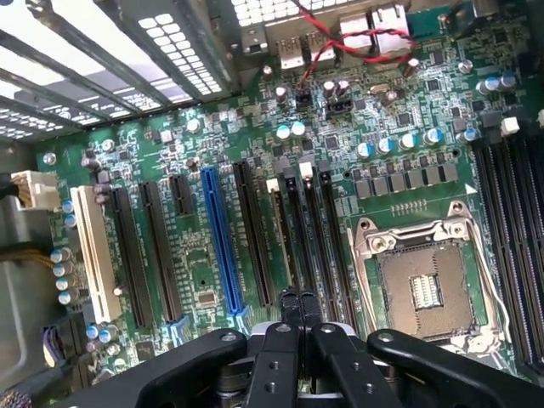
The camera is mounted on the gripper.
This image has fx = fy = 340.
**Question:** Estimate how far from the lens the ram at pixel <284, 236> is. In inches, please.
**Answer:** The camera is 8.2 inches from the ram at pixel <284, 236>.

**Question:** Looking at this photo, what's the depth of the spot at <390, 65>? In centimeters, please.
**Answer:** 19.9 centimeters.

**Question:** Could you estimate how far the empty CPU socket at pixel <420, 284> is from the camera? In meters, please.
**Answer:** The depth is 0.203 meters.

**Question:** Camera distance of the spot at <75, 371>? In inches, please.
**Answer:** Close to 8.1 inches.

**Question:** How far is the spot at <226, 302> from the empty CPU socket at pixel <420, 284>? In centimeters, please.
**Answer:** Just about 11.9 centimeters.

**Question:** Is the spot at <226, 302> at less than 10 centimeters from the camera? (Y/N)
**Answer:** N

